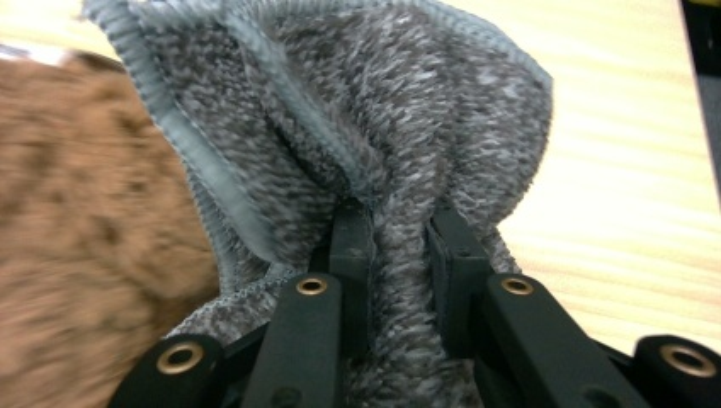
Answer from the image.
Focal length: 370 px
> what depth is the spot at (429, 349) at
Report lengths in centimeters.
around 8.3cm
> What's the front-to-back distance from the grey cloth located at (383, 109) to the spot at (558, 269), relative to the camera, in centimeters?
around 8.9cm
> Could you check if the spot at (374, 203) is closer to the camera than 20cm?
yes
